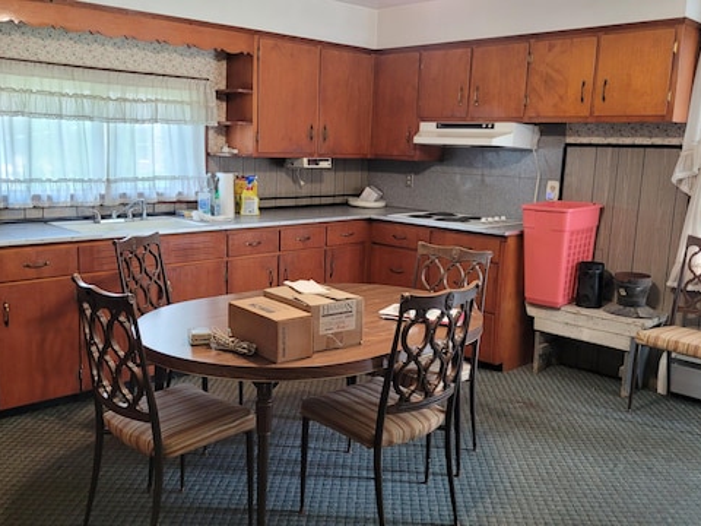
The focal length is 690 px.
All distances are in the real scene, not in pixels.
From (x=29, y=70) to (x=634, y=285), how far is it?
3.62 m

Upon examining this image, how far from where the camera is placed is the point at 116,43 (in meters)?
4.12

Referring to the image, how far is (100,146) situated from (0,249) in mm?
1133

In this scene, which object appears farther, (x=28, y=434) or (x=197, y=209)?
(x=197, y=209)

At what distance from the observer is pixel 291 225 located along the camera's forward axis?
4.50 m

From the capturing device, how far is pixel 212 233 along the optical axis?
13.3ft

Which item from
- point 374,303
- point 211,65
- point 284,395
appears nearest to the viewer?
point 374,303

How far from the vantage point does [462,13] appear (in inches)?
186

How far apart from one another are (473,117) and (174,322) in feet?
9.27

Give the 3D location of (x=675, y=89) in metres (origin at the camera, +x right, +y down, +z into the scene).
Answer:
(1.76, -0.94, 3.84)

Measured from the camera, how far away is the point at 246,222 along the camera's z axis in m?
4.30

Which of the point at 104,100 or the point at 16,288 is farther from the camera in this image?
the point at 104,100

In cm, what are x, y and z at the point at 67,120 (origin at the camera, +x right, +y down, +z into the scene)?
(-164, -83, 398)

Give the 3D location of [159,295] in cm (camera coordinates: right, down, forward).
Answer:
(-105, 18, 378)

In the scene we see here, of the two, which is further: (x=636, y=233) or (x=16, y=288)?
(x=636, y=233)

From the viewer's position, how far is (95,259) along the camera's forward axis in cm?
357

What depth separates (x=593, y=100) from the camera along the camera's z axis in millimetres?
4140

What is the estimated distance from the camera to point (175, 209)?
181 inches

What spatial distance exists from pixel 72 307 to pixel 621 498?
2731 mm

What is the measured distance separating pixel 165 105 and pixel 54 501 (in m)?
2.57

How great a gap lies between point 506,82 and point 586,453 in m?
2.39

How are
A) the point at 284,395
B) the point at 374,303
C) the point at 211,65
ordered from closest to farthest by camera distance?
the point at 374,303 → the point at 284,395 → the point at 211,65

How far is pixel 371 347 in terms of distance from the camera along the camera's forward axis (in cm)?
244
